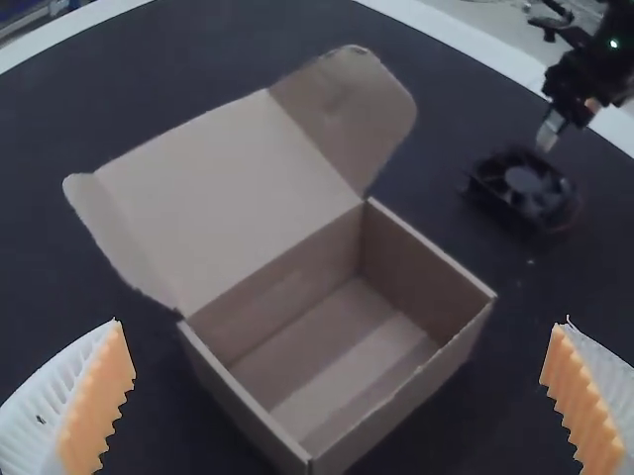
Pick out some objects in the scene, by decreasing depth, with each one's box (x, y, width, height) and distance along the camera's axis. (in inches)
black cooling fan: [467, 148, 114, 84]; 21.3 in
open cardboard box: [63, 47, 432, 427]; 17.7 in

